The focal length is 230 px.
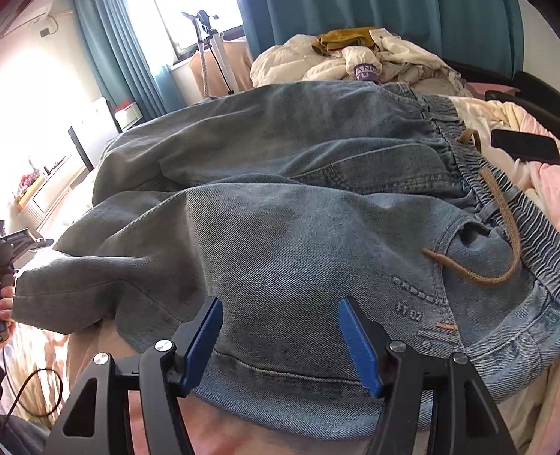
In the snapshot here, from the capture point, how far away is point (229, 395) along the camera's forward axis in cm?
11.3

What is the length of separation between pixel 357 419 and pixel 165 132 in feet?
1.332

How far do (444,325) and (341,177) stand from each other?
0.167 m

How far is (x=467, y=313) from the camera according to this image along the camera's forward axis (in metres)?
0.117

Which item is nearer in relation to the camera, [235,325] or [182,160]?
[235,325]

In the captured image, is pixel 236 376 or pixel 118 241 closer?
pixel 236 376

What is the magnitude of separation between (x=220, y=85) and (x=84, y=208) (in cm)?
106.7

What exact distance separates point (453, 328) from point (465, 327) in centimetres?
2.2

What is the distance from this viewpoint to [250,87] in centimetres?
113.6

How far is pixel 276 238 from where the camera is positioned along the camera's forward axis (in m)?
0.154

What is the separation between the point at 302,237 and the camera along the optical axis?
0.152 meters

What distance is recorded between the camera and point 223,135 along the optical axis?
0.291 meters

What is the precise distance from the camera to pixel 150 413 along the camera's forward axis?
0.038 meters

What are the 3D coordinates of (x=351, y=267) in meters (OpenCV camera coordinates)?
(0.044, 0.025, 0.135)

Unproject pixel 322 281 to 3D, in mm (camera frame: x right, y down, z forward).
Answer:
(25, 31, 130)

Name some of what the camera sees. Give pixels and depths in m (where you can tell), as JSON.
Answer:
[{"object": "black phone", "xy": [525, 146]}, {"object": "brown drawstring", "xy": [510, 223]}, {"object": "jeans", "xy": [273, 232], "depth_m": 0.157}]

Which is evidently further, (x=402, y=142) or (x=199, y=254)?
(x=402, y=142)

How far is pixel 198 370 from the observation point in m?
0.069
